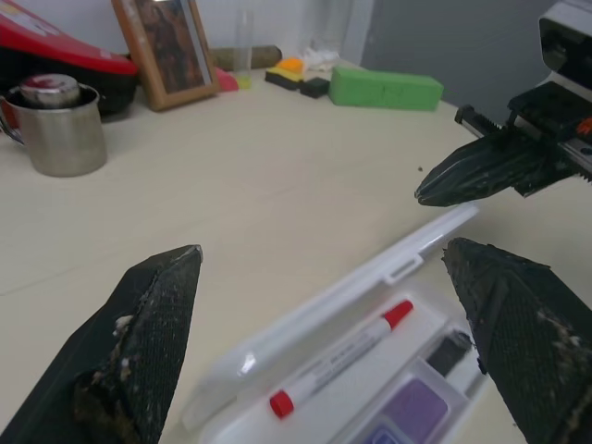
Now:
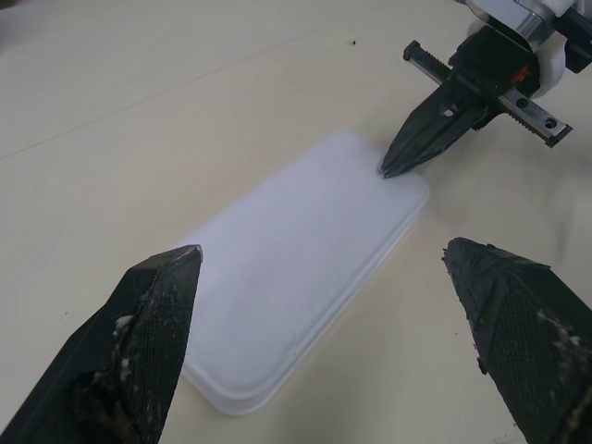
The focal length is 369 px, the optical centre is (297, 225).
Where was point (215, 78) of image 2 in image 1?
[287, 196]
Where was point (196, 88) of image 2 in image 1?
[268, 206]
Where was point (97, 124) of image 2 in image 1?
[175, 235]
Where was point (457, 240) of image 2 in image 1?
on the gripper
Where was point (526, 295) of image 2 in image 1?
on the gripper
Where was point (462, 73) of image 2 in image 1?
moved
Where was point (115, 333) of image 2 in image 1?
on the gripper
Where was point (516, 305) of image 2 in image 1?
on the gripper
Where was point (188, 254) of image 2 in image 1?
on the gripper
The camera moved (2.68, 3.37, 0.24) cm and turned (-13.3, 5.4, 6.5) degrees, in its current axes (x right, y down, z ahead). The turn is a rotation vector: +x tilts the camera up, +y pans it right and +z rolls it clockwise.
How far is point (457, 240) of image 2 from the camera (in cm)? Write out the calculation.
In image 1: it moves with the camera, so can't triangulate
Estimated depth ≈ 9.9 cm
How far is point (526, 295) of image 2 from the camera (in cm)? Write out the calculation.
In image 1: it moves with the camera, so can't triangulate
Estimated depth ≈ 6.9 cm
